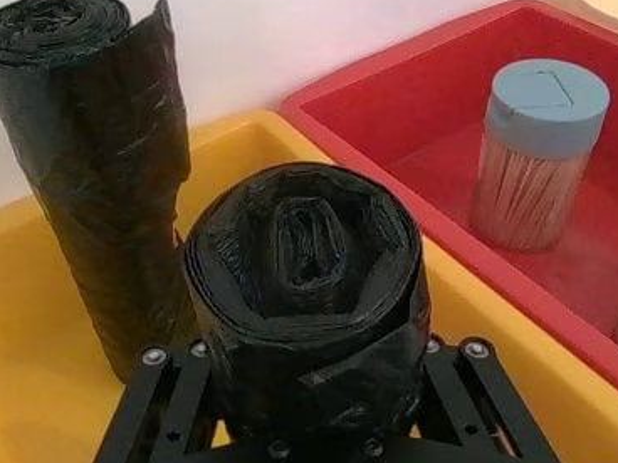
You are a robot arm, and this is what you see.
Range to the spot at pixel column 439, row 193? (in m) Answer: That's 0.357 m.
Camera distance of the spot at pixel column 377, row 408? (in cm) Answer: Looks like 12.8 cm.
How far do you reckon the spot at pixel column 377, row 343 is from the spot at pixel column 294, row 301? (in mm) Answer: Around 16 mm.
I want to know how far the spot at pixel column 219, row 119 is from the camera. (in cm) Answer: The depth is 30.3 cm.
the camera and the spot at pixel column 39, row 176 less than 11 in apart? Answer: Yes
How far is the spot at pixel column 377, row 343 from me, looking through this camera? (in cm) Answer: Roughly 11.7 cm.
